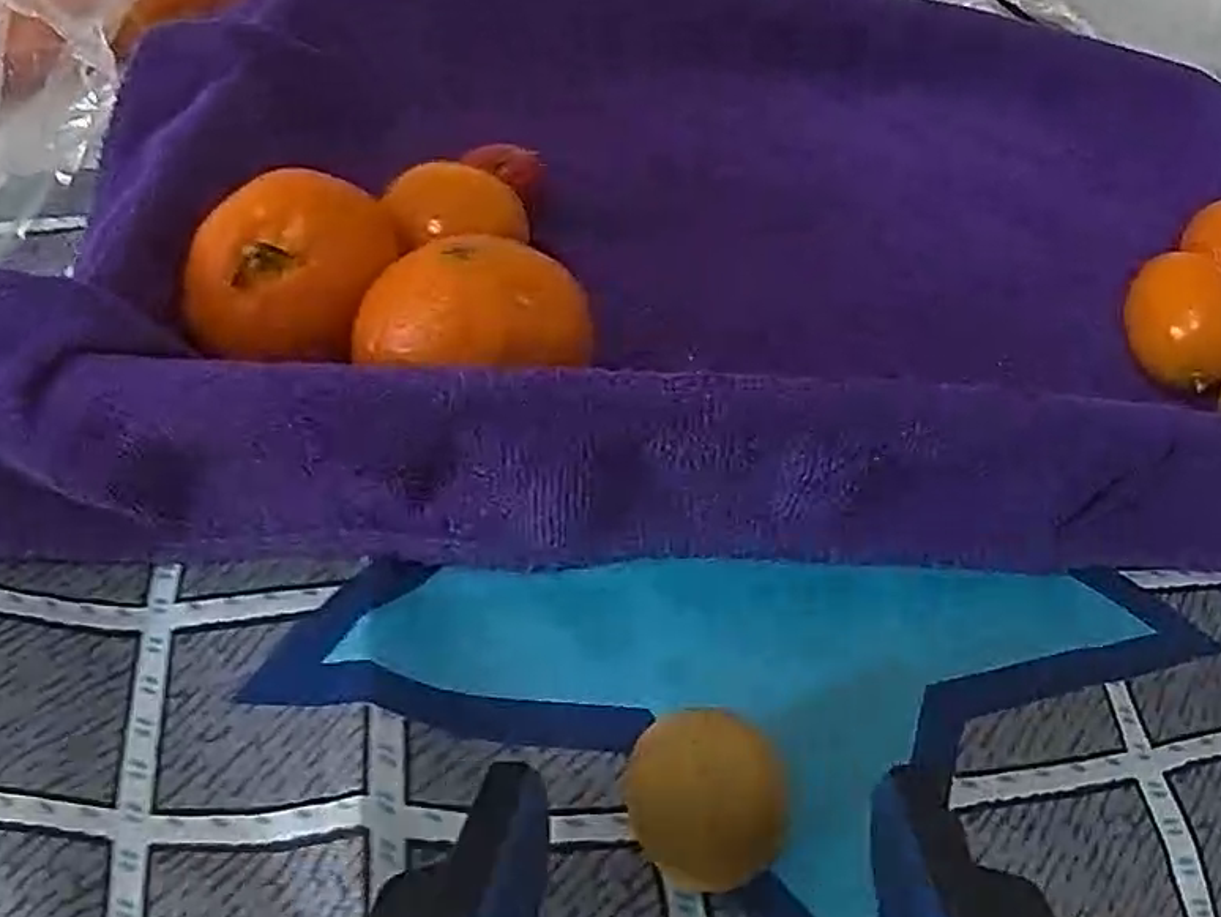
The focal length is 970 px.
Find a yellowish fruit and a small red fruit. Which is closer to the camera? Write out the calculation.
Yellowish fruit: pixel (705, 799), depth ≈ 12.5 cm
Small red fruit: pixel (508, 168), depth ≈ 20.4 cm
Compare the depths: 12.5 < 20.4
Answer: yellowish fruit
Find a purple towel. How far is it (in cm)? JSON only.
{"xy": [805, 460], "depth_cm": 15.4}
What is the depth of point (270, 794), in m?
0.130
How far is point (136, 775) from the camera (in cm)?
12.7
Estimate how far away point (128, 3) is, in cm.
21.2
